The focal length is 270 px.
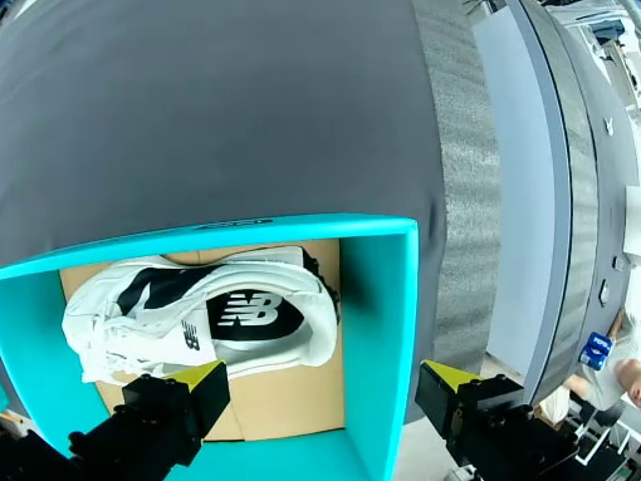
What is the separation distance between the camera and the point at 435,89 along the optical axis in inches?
11.38

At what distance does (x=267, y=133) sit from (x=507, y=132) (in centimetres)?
66.9

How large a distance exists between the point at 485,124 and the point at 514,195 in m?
0.384

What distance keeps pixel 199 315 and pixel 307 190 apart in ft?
0.527

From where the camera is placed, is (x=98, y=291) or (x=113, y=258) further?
(x=98, y=291)

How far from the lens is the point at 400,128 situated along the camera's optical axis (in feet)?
0.927

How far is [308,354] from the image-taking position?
0.164 m

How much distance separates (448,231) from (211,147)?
11.54 inches

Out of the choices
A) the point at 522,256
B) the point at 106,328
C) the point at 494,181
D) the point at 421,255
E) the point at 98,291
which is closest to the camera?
the point at 106,328

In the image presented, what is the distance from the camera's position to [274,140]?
0.256 metres

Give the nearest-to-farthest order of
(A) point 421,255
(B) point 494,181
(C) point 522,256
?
(A) point 421,255 < (B) point 494,181 < (C) point 522,256

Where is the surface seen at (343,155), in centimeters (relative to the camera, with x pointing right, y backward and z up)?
(2.4, -27.3, 9.1)

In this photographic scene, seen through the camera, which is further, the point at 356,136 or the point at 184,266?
the point at 356,136

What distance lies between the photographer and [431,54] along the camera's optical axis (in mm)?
284

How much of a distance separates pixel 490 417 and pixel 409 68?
1.186ft

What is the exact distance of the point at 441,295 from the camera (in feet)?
1.060

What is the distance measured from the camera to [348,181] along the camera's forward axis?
27.7 centimetres

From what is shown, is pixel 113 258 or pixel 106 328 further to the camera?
pixel 106 328

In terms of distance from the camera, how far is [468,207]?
1.039 feet

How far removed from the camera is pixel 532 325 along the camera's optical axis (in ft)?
1.708

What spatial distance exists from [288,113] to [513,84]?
67.1cm

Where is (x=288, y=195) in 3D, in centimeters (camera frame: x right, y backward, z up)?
(-3.2, -26.5, 4.6)

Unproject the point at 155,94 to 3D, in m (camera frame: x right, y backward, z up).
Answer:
(-0.182, -0.220, 0.167)
